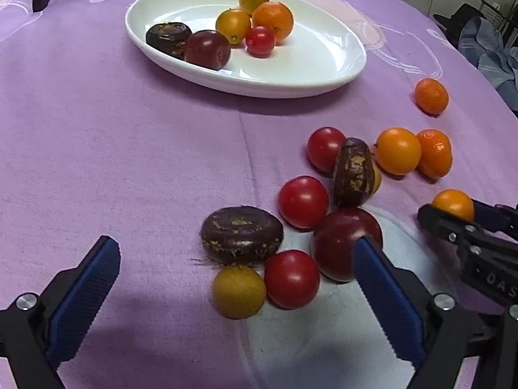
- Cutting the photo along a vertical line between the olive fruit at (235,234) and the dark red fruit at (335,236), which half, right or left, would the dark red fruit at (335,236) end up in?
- right
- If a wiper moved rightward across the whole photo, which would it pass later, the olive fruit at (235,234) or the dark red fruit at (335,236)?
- the dark red fruit
